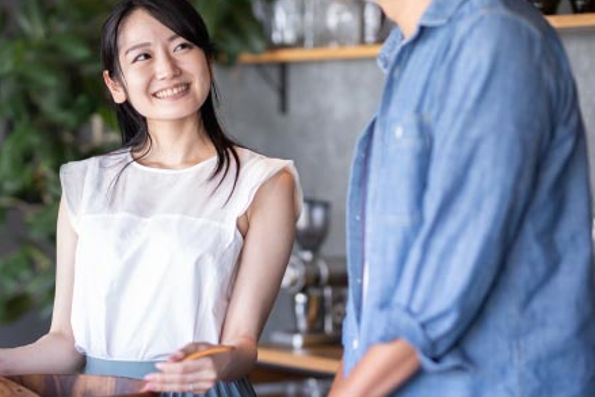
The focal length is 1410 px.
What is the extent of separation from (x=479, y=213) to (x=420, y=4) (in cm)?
32

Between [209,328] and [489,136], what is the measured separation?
0.82 metres

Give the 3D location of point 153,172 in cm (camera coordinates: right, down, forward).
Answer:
(-25, -4, 242)

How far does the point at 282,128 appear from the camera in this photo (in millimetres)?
4678

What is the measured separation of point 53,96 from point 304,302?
3.79ft

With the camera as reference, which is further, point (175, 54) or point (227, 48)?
point (227, 48)

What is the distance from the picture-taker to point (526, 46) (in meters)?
1.65

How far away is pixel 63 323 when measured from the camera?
94.8 inches

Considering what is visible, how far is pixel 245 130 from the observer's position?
15.7 ft

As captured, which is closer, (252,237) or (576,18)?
(252,237)

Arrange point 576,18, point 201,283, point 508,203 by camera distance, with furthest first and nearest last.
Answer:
point 576,18 → point 201,283 → point 508,203

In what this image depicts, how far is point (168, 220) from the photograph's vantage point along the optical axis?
7.69 feet

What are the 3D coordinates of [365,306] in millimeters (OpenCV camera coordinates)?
(85, 137, 1778)

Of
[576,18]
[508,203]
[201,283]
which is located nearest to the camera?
[508,203]

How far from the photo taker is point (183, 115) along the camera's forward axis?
2357 millimetres

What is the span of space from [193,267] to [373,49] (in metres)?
1.83

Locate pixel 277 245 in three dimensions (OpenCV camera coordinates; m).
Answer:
(-0.03, 0.08, 2.32)

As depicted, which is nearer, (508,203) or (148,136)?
(508,203)

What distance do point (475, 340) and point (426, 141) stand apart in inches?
9.6

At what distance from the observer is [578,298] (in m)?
1.69

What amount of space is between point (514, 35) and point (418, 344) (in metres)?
0.38

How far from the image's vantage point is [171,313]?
230 centimetres

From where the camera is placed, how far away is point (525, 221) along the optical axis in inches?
65.7
